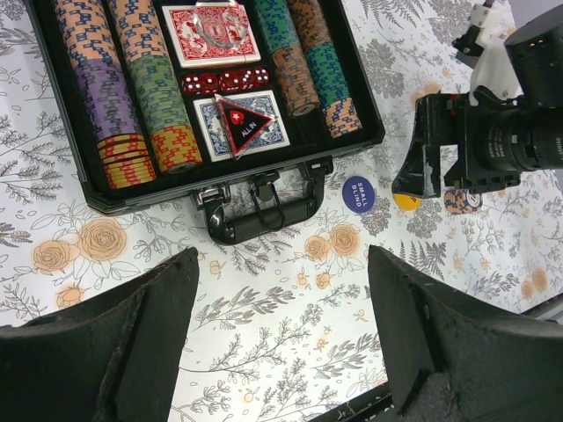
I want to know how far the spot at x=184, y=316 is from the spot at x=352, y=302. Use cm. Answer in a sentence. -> As the crow flies, the spot at x=184, y=316 to the spot at x=352, y=302 is 31.5 cm.
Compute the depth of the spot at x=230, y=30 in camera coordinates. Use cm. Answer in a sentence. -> The spot at x=230, y=30 sits 36.5 cm from the camera.
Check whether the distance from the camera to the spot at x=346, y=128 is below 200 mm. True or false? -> False.
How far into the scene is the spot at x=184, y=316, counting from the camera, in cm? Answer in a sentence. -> The distance between the lens and the spot at x=184, y=316 is 12.8 cm.
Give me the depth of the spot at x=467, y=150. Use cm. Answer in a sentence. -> Seen from the camera, the spot at x=467, y=150 lies at a depth of 32.5 cm.
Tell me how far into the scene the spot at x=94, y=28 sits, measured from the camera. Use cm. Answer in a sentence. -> The spot at x=94, y=28 lies at roughly 29.2 cm from the camera.
